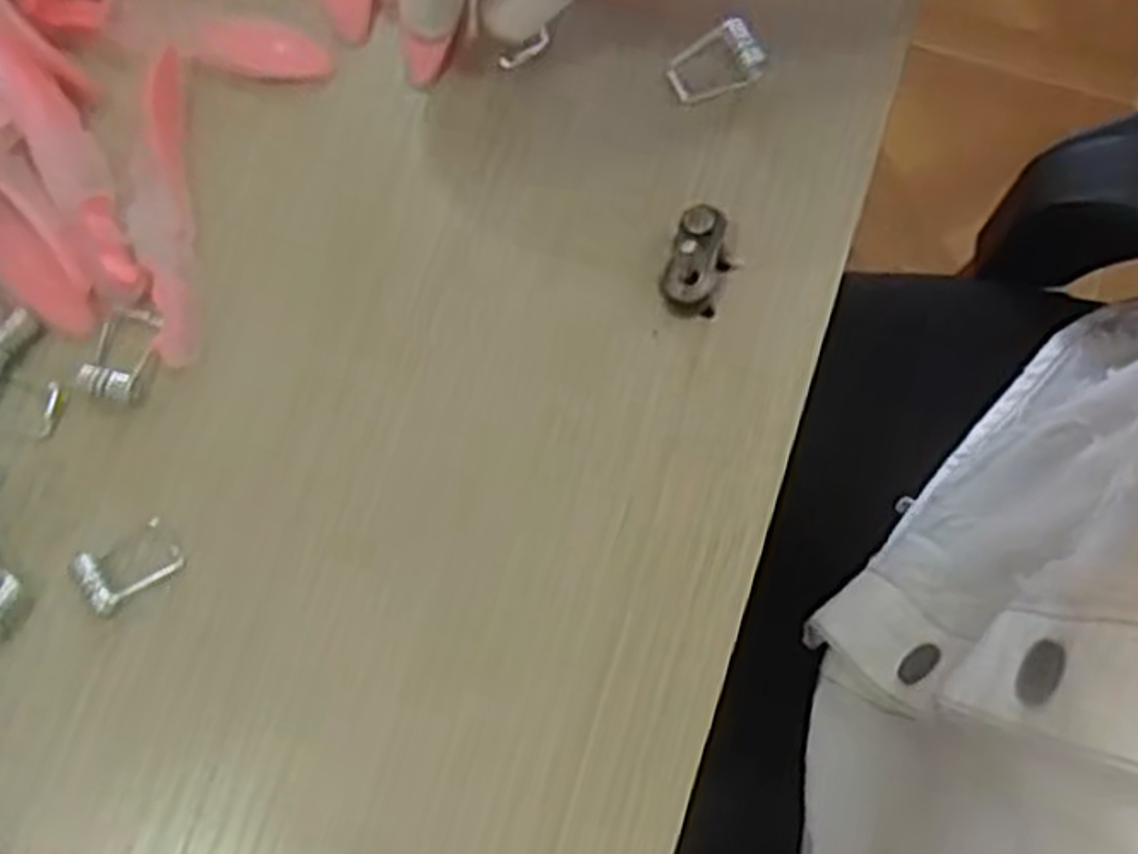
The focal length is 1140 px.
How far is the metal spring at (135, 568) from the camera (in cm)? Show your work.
Opposite edges: (80, 594), (174, 538)
True size ≈ 2.5 cm
Size in pixels = √((174 - 80)² + (594 - 538)²) = 109 px
Distance from the camera = focal length · true size / size in pixels = 1140 · 2.5 / 109 = 26.1 cm
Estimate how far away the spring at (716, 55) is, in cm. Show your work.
Opposite edges: (670, 90), (759, 40)
True size ≈ 2.5 cm
Size in pixels = √((759 - 670)² + (90 - 40)²) = 102 px
Distance from the camera = focal length · true size / size in pixels = 1140 · 2.5 / 102 = 27.9 cm
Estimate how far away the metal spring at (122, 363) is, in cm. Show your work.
Opposite edges: (149, 309), (102, 402)
True size ≈ 2.5 cm
Size in pixels = √((149 - 102)² + (402 - 309)²) = 104 px
Distance from the camera = focal length · true size / size in pixels = 1140 · 2.5 / 104 = 27.4 cm
